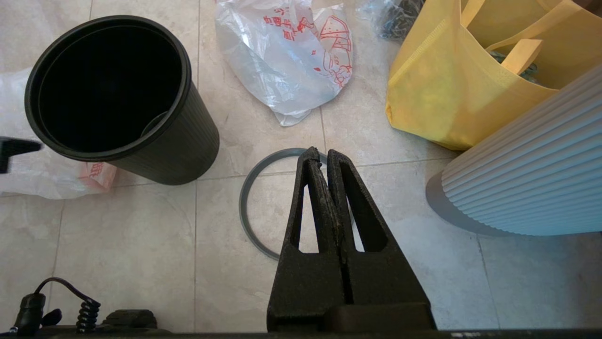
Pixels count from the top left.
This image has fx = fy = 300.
between the surface at (200, 125) and the surface at (43, 228) which is further from camera Answer: the surface at (43, 228)
between the surface at (96, 251) and the surface at (500, 71) which is further from camera Answer: the surface at (96, 251)
between the surface at (8, 98) and the surface at (510, 138) which is further from camera Answer: the surface at (8, 98)
